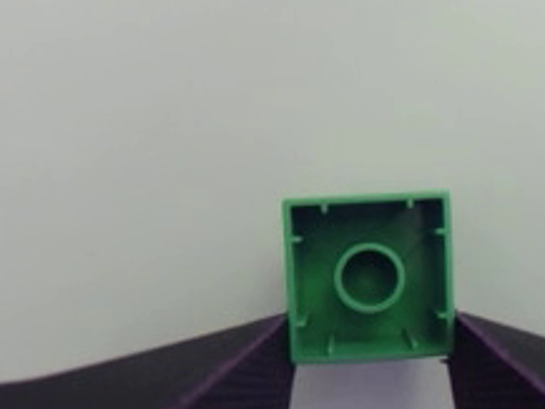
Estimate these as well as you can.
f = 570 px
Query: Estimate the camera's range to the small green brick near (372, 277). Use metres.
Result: About 0.105m
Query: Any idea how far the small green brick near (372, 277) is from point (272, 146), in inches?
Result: About 2.2in
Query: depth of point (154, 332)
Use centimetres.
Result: About 15.6cm
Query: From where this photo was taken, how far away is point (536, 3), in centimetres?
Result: About 13.0cm
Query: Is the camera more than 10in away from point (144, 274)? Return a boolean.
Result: False
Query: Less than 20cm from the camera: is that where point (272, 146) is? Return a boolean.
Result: True
